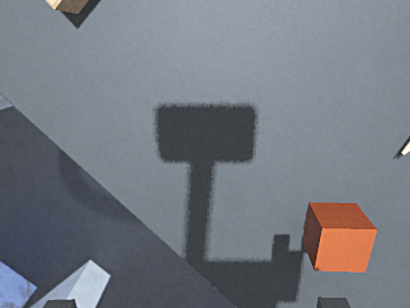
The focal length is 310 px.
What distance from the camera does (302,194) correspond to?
0.187m

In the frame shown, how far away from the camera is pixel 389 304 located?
0.697 ft

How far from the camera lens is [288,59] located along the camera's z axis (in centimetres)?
16.2

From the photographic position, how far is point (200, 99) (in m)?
0.172

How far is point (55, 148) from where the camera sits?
1.196 m

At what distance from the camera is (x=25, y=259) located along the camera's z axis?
138.8 centimetres

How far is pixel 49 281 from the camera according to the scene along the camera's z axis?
142.6cm

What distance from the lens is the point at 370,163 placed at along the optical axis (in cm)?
17.8

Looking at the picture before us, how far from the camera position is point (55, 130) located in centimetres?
18.3
